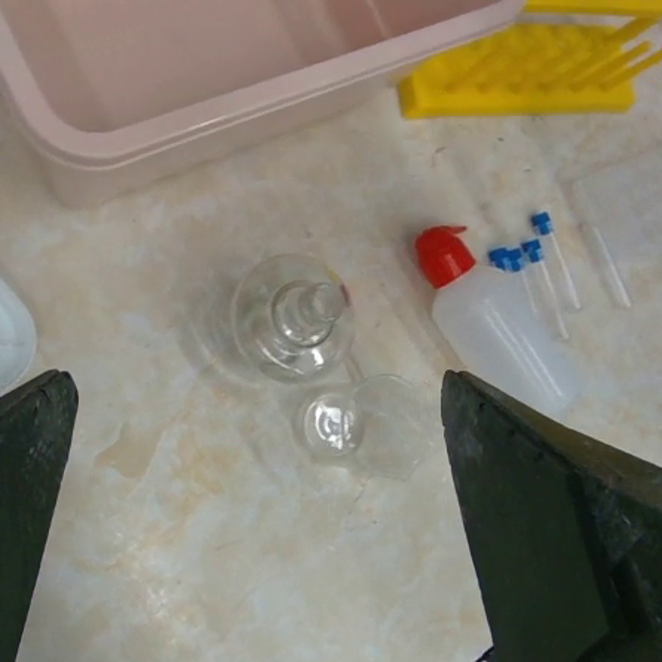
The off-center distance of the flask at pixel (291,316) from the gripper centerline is 2.0 cm to the right.
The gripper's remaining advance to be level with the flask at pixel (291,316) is 14.5 cm.
